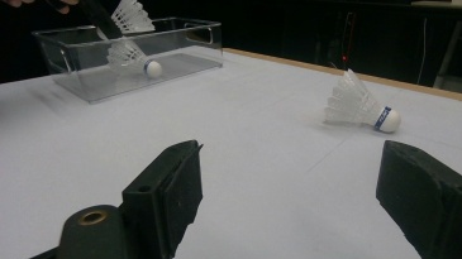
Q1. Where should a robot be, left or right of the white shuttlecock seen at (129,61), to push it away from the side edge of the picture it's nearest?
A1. left

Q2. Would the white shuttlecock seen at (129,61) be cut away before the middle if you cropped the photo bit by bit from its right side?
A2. no

